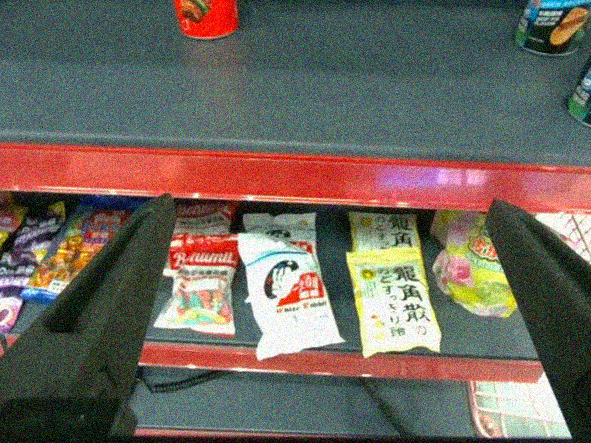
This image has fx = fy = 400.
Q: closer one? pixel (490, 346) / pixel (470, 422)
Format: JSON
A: {"result": "pixel (490, 346)"}
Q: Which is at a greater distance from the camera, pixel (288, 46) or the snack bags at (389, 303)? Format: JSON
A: {"result": "snack bags at (389, 303)"}
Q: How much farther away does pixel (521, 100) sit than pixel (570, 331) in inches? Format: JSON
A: {"result_in": 11}
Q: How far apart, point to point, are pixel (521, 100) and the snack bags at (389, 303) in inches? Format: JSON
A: {"result_in": 14}
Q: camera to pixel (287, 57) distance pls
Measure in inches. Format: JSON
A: {"result_in": 16}
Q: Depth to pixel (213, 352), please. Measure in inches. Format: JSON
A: {"result_in": 23}
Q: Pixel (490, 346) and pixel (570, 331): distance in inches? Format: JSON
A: {"result_in": 23}
